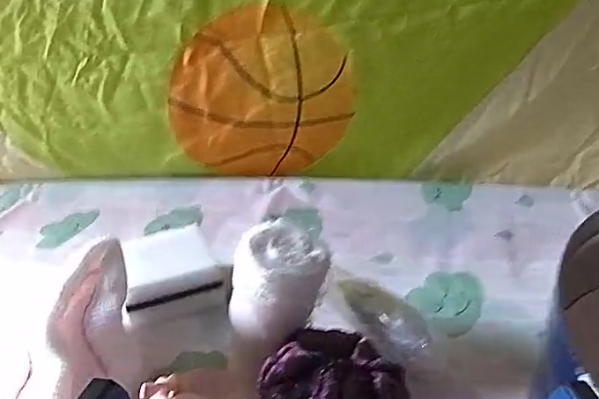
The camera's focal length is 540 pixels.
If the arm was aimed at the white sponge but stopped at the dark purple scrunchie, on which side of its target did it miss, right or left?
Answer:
Right.
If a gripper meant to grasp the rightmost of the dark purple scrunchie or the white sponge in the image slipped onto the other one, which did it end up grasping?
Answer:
The white sponge.
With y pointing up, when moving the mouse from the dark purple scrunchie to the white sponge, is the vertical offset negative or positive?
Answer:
Positive.
